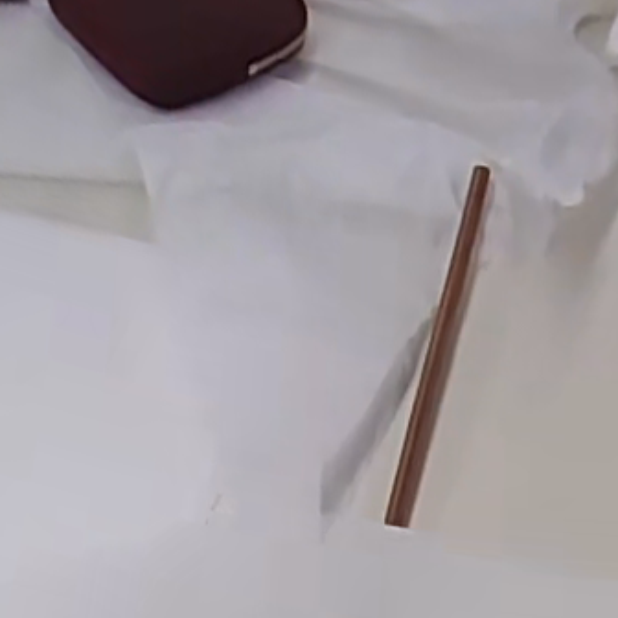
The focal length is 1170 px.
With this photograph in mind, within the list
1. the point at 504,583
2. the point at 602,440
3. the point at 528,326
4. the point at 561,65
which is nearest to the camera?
the point at 504,583

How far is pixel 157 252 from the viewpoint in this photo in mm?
402

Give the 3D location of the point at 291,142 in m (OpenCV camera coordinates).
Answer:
(-0.007, -0.065, 0.461)

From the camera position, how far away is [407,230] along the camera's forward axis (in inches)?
16.60

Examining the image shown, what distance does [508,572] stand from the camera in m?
0.29

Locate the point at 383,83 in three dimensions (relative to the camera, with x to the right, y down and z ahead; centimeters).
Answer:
(3.0, -9.2, 48.4)

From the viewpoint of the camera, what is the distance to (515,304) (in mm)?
394

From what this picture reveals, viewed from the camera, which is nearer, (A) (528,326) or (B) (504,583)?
(B) (504,583)

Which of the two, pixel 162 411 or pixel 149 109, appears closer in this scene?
pixel 162 411

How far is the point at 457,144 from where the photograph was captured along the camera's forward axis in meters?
0.45

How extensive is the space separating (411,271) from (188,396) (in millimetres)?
95

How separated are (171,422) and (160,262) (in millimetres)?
66

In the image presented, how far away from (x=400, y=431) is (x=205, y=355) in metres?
0.07

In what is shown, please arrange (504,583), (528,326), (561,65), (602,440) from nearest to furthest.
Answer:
(504,583)
(602,440)
(528,326)
(561,65)

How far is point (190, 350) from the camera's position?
1.223ft

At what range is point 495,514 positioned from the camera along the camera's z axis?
0.32m

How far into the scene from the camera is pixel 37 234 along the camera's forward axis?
1.390 feet

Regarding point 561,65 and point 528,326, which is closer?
point 528,326

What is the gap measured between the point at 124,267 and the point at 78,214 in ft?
0.14

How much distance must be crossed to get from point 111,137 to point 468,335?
0.568 feet

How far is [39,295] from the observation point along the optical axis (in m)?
0.40

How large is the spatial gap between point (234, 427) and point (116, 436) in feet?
0.12

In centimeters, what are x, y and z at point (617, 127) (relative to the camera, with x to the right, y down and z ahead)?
(11.7, -6.9, 45.0)
